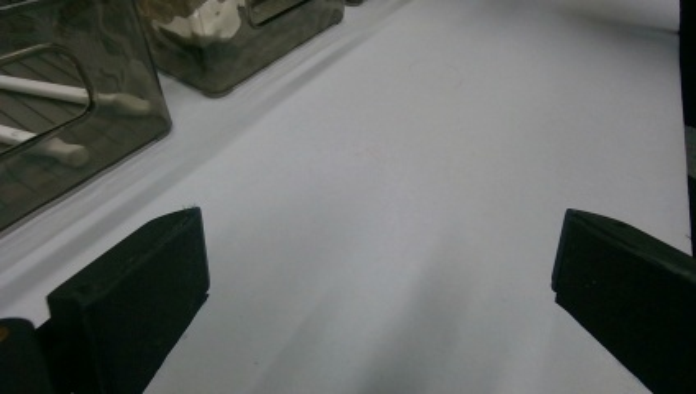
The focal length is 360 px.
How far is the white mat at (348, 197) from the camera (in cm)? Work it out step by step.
Actual span ≈ 32.7 cm
Endpoints: (71, 197), (685, 197)
Span in pixels = 685 − 71 = 614 px
Distance = focal length × actual span ÷ span in pixels = 360 × 32.7 ÷ 614 = 19.2 cm
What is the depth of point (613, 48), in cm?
31.9
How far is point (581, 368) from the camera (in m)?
0.138
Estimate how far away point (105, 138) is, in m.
0.164
